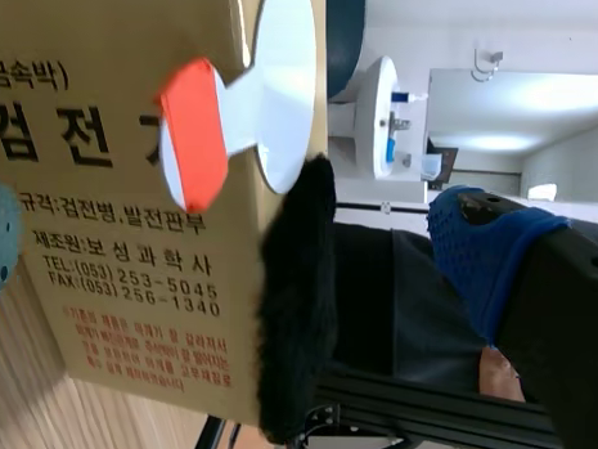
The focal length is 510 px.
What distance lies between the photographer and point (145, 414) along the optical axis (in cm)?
31.9

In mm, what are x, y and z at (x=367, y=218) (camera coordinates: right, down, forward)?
(311, -33, 2350)

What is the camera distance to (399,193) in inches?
93.23

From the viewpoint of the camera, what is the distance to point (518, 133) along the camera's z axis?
8.900 ft

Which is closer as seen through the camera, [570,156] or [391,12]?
[391,12]

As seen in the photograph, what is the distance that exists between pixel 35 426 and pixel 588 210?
276.1 cm

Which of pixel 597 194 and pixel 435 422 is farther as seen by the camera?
pixel 597 194

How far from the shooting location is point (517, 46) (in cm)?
242.7

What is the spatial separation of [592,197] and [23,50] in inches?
112.64

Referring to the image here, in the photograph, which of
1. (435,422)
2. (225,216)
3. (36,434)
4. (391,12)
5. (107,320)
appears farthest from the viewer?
(391,12)

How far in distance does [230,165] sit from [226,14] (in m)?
0.042

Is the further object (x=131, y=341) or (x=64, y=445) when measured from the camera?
(x=64, y=445)

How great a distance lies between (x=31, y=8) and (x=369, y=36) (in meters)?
2.714

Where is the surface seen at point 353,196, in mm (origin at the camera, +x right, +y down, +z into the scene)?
(259, -140, 2463)

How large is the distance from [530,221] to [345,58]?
1.850ft

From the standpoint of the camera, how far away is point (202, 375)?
20.0 cm

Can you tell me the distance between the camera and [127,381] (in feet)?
0.725

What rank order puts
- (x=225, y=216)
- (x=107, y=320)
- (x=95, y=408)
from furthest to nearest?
(x=95, y=408) > (x=107, y=320) > (x=225, y=216)

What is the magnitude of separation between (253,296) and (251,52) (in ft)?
0.256

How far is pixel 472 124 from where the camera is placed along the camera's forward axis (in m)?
2.734

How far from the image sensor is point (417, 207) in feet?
7.682

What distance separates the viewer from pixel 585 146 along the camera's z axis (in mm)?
2636

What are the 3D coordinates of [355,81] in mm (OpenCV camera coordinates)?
(293, -744, 2596)
